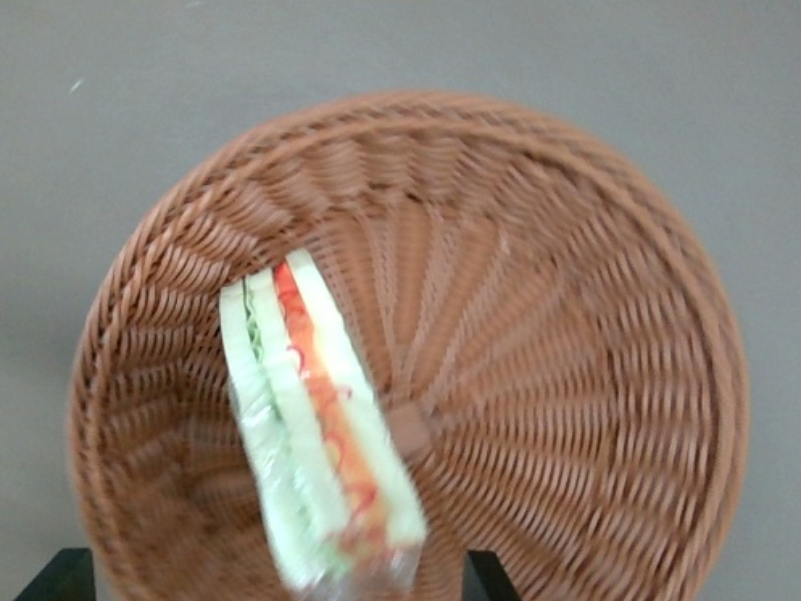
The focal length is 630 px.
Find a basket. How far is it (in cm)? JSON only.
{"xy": [535, 306], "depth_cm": 30.4}
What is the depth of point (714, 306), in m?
0.27
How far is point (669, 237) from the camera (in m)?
0.26
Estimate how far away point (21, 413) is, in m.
0.33
